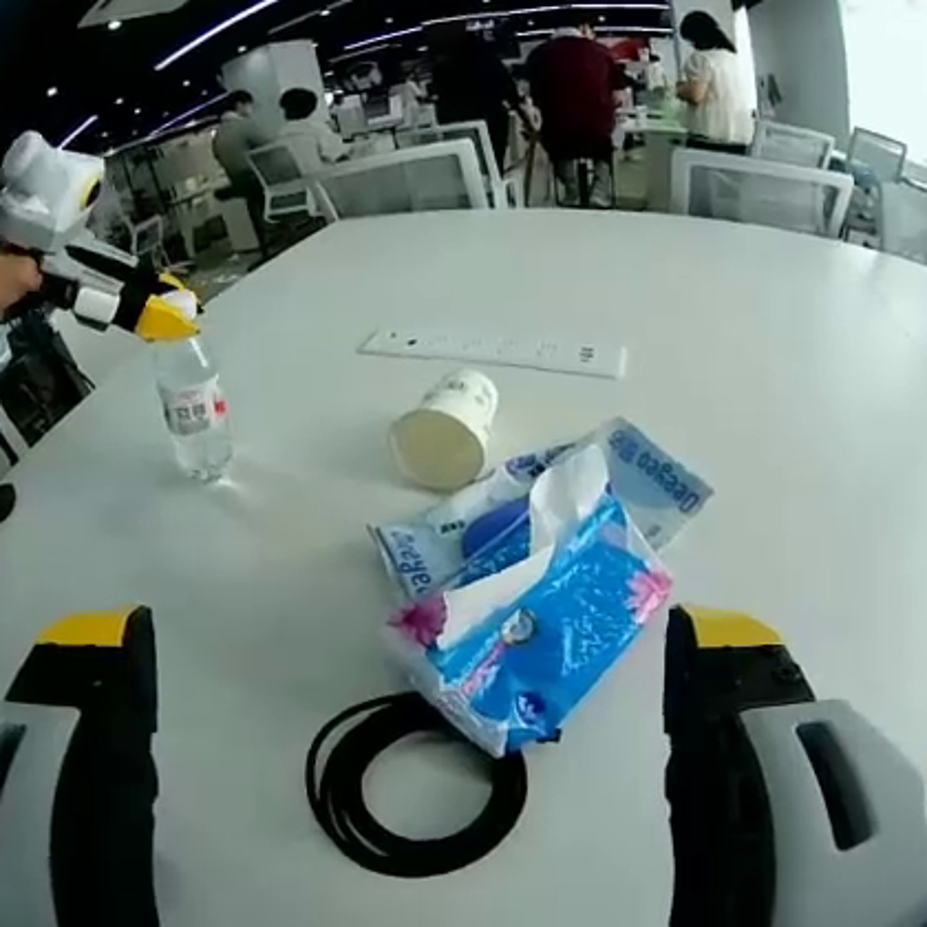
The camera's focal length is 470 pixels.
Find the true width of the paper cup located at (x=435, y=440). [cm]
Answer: Around 6.5 centimetres, I'd say.
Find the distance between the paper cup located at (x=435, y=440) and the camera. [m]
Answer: Roughly 0.339 metres from the viewpoint.
